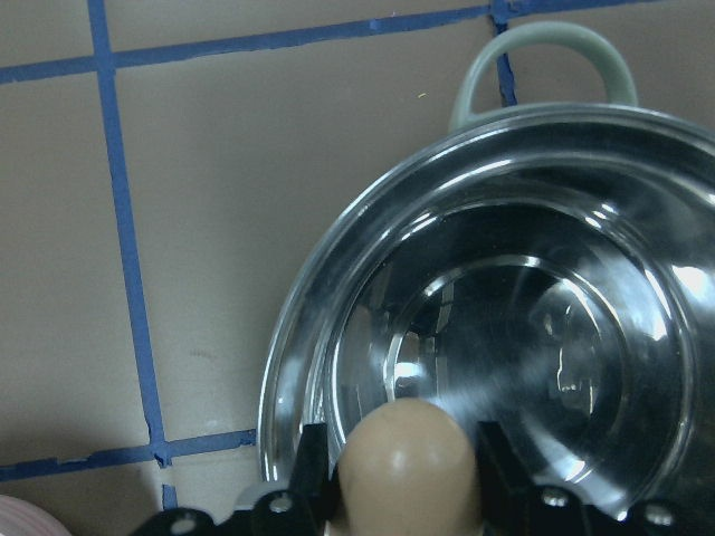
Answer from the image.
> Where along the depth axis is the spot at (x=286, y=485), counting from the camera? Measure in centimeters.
12.1
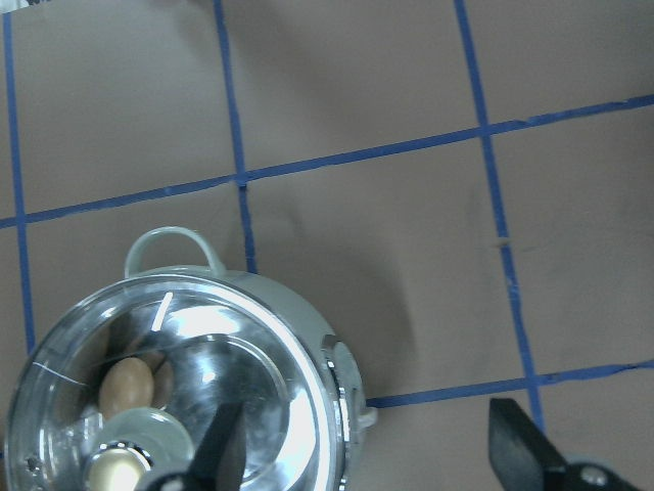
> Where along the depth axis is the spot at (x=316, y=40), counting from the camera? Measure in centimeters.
47.9
